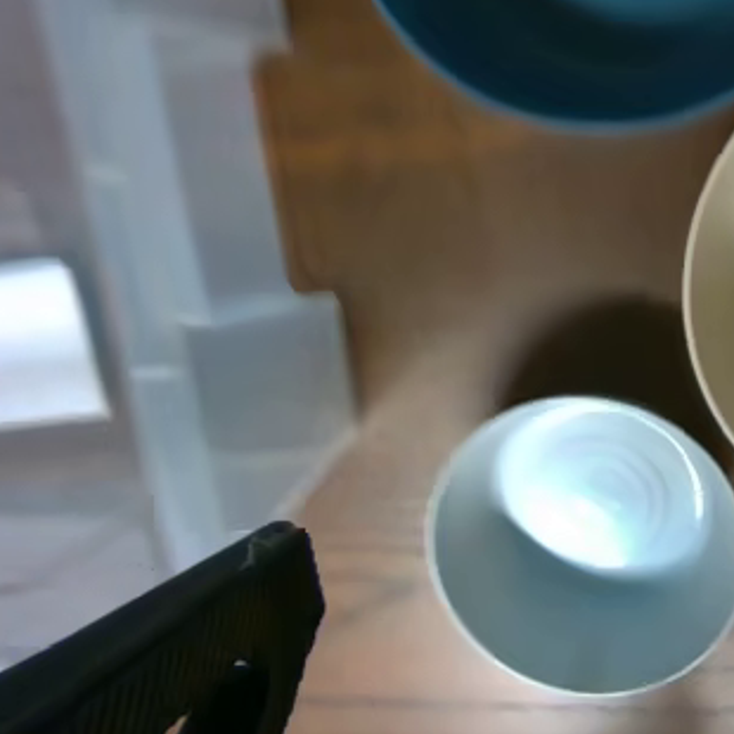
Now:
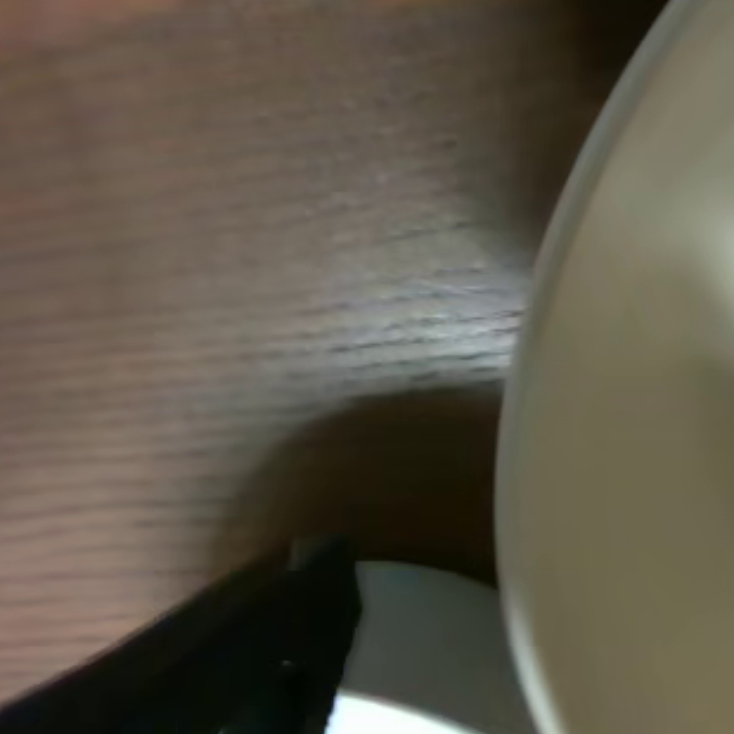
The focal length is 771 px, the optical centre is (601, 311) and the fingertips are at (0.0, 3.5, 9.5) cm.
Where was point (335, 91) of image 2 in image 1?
[610, 188]
